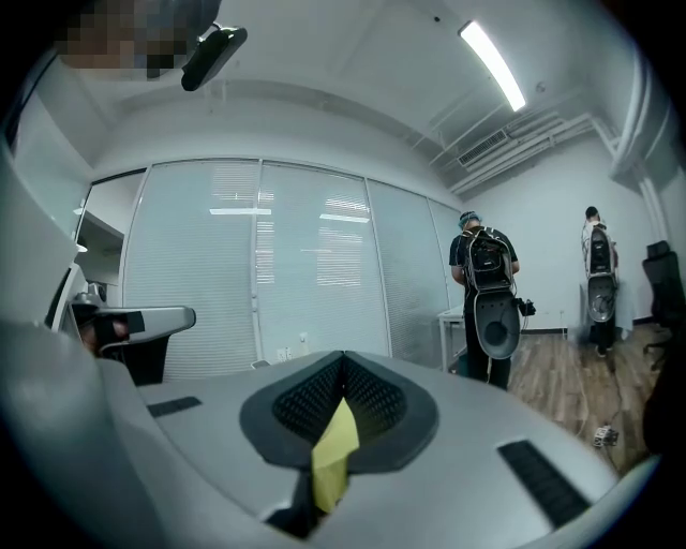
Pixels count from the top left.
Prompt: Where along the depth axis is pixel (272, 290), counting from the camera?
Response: Roughly 1.05 meters from the viewpoint.

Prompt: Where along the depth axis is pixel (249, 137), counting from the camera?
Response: Roughly 1.13 meters from the viewpoint.

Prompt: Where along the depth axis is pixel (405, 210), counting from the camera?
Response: Roughly 1.77 meters from the viewpoint.

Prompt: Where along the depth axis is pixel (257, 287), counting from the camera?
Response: Roughly 1.02 meters from the viewpoint.

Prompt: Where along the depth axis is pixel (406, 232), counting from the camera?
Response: Roughly 1.70 meters from the viewpoint.

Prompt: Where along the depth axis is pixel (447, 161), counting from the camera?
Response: Roughly 2.26 meters from the viewpoint.

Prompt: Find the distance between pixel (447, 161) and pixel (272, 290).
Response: Approximately 3.39 meters.

